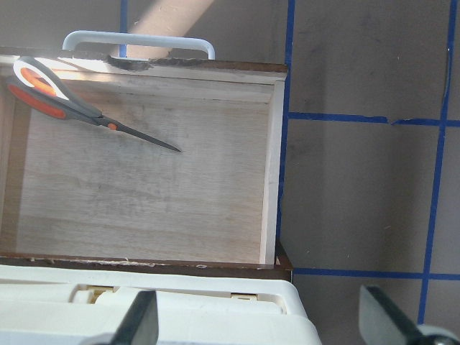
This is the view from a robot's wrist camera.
distance left right from fingers to the scissors at column 36, row 85? Answer in a sentence.
=> The off-center distance of the scissors at column 36, row 85 from the gripper centerline is 0.217 m to the left.
Still short of the white bar handle at column 75, row 37 after the jaws advance 0.5 m straight ahead?
=> nope
Gripper needs to face the white bar handle at column 75, row 37. What's the shift across and up/down? Answer in a sentence.
=> In the plane perpendicular to the gripper's axis, the tool must move to align with the white bar handle at column 75, row 37 by 0.182 m to the left and 0.183 m up.
How much does the wrist need to advance for the fingertips to be even with the scissors at column 36, row 85? Answer in a sentence.
=> The fingertips would draw even with the scissors at column 36, row 85 after a forward move of 0.198 m.
